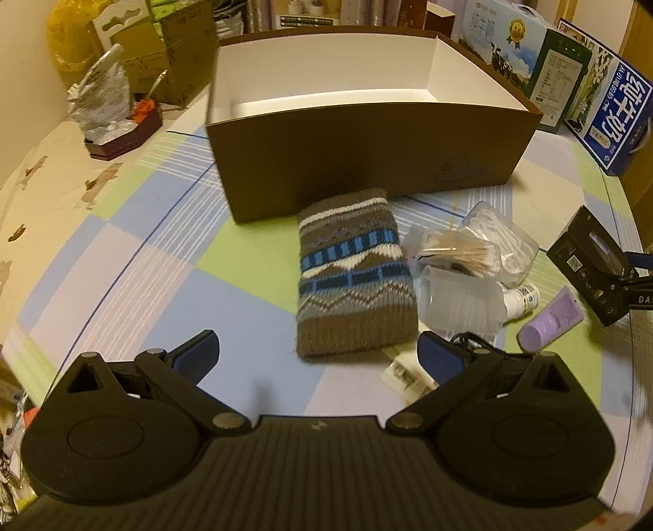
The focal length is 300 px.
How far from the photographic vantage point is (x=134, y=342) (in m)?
0.230

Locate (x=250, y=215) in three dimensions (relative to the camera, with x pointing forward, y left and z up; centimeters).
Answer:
(29.5, 6.8, 4.4)

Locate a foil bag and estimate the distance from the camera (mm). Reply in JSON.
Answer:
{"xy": [102, 102], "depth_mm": 775}

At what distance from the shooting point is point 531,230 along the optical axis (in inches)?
11.95

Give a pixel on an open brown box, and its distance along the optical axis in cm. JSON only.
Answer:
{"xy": [367, 155], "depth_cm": 26.0}

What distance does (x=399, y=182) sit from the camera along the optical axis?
30.0 centimetres

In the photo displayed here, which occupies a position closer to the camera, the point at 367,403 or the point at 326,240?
the point at 367,403

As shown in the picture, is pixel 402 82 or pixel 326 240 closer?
pixel 326 240

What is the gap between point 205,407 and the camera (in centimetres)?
6.4

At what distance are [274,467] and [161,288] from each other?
0.257 meters

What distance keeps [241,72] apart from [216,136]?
0.251 metres

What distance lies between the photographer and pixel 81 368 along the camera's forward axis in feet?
0.225

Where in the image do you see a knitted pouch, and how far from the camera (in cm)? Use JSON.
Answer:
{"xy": [355, 282], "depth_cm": 22.2}

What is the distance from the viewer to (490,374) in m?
0.077

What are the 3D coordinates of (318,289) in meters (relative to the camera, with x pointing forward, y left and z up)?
(0.230, 0.000, -0.023)

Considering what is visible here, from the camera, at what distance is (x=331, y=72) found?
1.338 ft

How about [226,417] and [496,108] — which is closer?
[226,417]

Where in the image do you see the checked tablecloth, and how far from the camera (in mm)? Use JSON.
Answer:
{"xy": [163, 266], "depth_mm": 274}

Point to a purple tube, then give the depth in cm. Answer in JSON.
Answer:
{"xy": [551, 321], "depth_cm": 21.4}

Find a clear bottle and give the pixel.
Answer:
(457, 302)

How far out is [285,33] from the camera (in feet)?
1.111

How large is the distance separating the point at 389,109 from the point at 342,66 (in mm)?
255

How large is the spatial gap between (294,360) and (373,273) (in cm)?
9.2
